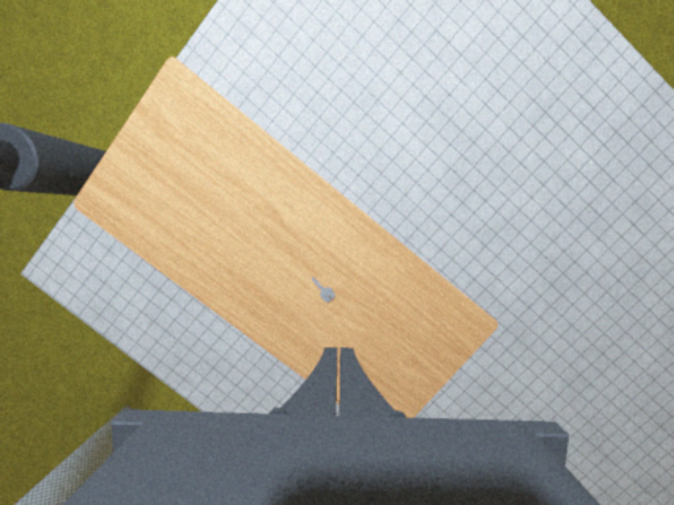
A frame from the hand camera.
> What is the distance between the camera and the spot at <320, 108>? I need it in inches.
Around 15.0 in.
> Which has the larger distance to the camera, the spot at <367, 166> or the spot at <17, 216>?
The spot at <17, 216>.
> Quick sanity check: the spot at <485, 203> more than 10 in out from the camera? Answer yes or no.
Yes.
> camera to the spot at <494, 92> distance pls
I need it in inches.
Around 14.8 in.
